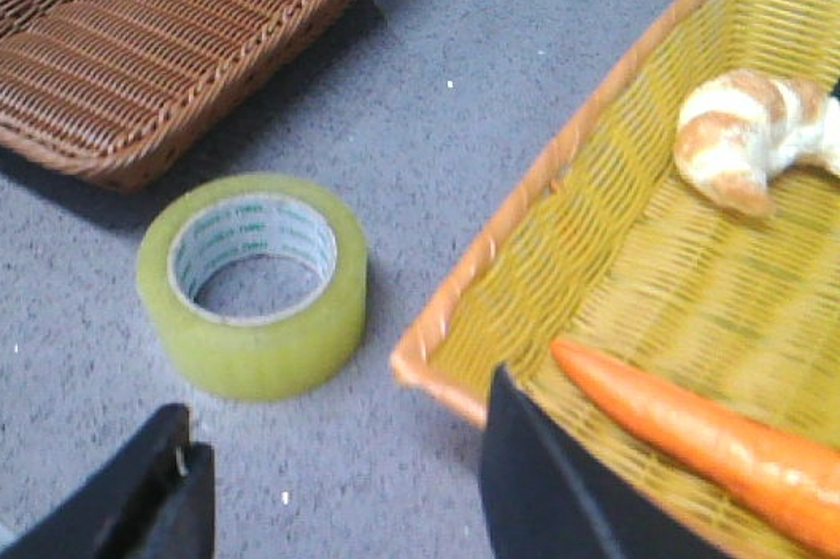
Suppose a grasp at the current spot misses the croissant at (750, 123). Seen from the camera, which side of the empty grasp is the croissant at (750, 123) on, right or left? right
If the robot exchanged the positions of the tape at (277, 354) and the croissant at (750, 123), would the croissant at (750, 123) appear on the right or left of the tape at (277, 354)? left
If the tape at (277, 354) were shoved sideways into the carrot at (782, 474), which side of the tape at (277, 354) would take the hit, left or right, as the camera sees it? right
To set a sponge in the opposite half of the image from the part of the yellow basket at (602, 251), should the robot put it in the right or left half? left
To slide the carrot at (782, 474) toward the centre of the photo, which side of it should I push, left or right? right
